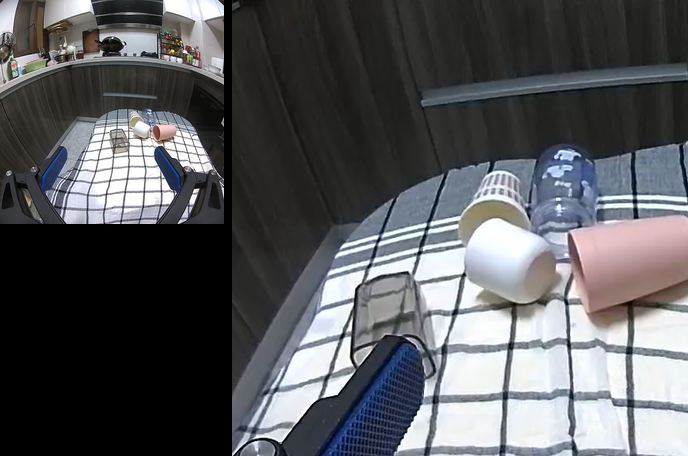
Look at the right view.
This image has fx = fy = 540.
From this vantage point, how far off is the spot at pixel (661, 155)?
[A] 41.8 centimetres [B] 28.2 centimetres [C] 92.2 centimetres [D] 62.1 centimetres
[D]
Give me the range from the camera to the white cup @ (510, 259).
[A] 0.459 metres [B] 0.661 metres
[A]
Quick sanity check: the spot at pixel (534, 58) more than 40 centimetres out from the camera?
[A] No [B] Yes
[B]
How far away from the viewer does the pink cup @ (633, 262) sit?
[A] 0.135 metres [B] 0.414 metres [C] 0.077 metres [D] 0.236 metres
[B]
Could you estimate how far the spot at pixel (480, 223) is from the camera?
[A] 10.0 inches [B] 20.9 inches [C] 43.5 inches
[B]
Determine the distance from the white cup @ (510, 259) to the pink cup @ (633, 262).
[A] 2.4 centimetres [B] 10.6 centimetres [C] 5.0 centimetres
[B]
